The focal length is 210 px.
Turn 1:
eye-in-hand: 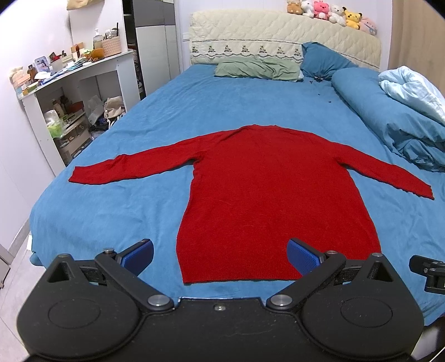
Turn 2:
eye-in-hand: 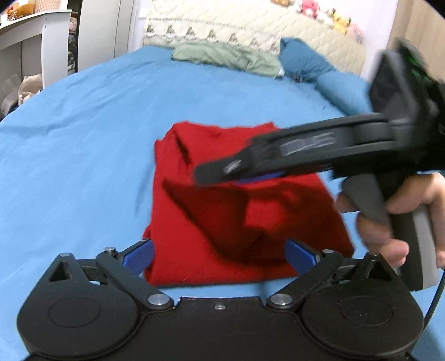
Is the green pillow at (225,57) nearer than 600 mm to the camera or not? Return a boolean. False
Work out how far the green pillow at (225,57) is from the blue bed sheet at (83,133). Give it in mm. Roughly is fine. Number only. 971
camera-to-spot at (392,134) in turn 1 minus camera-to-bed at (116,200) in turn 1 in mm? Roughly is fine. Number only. 118
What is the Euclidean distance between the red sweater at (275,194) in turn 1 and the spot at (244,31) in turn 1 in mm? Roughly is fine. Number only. 1700
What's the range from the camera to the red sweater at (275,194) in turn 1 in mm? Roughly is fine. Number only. 432
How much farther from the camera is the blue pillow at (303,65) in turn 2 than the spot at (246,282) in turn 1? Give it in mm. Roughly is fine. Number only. 837
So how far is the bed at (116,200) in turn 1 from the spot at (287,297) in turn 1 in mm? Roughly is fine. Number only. 483
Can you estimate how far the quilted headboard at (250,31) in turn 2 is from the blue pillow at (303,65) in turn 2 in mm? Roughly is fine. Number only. 457
